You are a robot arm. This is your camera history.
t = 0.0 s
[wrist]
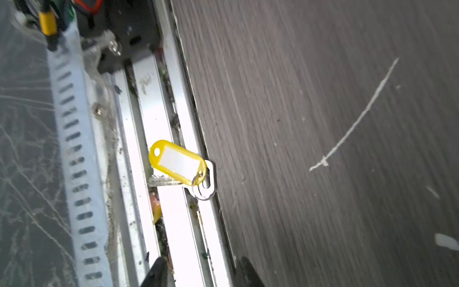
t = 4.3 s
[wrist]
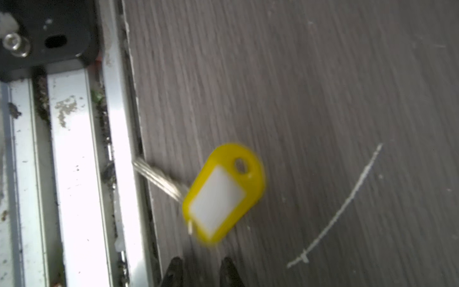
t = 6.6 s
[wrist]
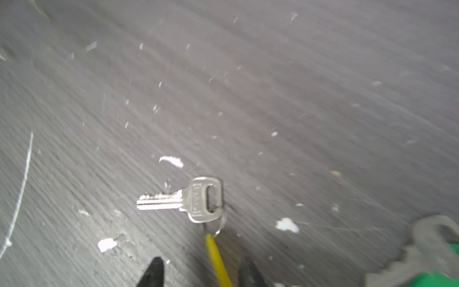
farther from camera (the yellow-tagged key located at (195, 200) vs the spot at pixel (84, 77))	spot at pixel (84, 77)
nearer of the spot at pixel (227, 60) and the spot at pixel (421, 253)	spot at pixel (421, 253)
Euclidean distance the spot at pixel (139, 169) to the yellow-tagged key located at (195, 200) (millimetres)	41
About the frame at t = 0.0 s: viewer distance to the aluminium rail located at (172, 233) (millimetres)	153
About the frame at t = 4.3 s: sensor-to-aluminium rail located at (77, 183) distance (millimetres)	99
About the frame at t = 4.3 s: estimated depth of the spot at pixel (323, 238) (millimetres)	115
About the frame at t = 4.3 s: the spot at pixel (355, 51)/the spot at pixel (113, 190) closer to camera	spot at pixel (113, 190)
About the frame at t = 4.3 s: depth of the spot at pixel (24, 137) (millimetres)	97
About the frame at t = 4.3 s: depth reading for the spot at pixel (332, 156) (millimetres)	122
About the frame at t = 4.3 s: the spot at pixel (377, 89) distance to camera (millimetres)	132
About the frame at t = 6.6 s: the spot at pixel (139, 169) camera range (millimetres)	132
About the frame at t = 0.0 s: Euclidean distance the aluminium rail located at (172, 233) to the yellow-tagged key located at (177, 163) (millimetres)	49
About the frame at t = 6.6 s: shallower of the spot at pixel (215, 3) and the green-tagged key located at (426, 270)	green-tagged key located at (426, 270)
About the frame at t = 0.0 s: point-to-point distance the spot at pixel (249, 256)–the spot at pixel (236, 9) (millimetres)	164
